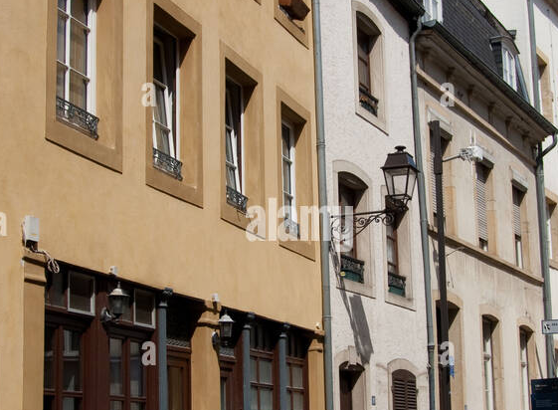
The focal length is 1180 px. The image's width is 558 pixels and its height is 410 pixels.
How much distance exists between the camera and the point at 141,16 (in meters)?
11.5

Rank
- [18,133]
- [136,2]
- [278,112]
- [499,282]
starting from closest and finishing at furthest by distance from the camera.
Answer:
[18,133], [136,2], [278,112], [499,282]

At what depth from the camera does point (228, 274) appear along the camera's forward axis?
42.3ft

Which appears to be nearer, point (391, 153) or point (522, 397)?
point (391, 153)

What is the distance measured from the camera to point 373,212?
54.1 ft

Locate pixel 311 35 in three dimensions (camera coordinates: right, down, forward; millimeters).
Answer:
(450, -2307, 16229)

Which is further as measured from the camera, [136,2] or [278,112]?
[278,112]

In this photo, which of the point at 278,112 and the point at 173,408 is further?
the point at 278,112

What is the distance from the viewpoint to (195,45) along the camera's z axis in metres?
12.6

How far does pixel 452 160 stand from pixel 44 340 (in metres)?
13.3

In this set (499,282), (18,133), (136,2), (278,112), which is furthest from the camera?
(499,282)

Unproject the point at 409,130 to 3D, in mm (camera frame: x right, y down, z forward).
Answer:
(2135, -1209, 19362)

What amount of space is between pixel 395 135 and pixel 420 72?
1.93m

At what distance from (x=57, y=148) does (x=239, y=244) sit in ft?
12.7

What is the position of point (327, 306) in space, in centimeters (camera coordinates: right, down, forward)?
(64, 133, 1544)

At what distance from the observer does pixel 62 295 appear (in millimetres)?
9709

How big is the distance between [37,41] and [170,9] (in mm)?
2624

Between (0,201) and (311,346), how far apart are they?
6.95m

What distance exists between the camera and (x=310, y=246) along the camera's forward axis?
15364mm

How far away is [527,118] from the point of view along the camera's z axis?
25337 millimetres

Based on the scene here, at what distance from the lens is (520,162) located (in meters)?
25.5

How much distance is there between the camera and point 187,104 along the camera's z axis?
40.8ft

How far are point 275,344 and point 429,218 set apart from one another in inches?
247
